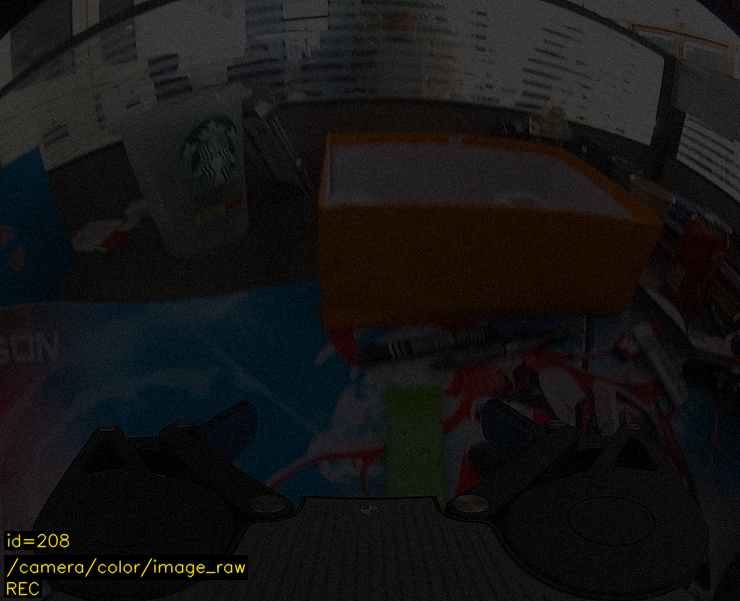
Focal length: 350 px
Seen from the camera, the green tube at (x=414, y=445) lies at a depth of 185 mm.
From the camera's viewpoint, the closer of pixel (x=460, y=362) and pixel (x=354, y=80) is pixel (x=460, y=362).
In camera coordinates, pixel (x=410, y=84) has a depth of 409 mm.
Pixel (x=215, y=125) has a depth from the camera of 269 mm.
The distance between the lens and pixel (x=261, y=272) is 327 mm.
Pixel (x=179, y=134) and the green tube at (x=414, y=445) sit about 321 mm from each other.
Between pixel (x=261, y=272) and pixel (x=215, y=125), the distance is 156 mm.
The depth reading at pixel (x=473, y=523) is 54 mm.
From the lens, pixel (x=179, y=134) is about 250 mm away.
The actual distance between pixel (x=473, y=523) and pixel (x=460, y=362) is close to 187 mm.
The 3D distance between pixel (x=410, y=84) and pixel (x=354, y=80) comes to 80 mm.
